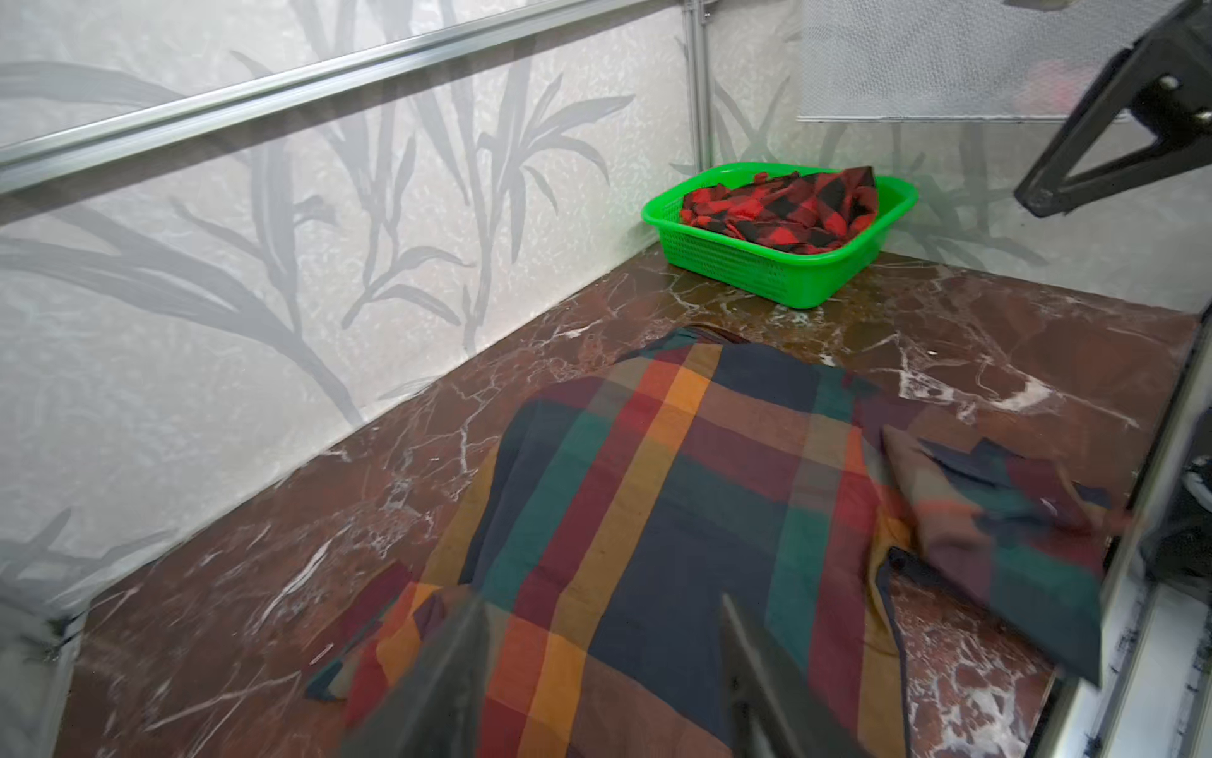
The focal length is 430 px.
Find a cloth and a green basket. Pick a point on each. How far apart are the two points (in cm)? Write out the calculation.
Cloth: pixel (797, 214), depth ≈ 67.1 cm
Green basket: pixel (797, 280), depth ≈ 57.6 cm
Offset across the image ≈ 12.5 cm
Depth offset = 67.1 - 57.6 = 9.5 cm
Total distance = √(offset across the image² + depth offset²) = √(12.5² + 9.5²) = 15.7 cm
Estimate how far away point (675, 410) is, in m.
0.46
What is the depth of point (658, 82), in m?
0.80
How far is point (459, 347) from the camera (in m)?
0.74
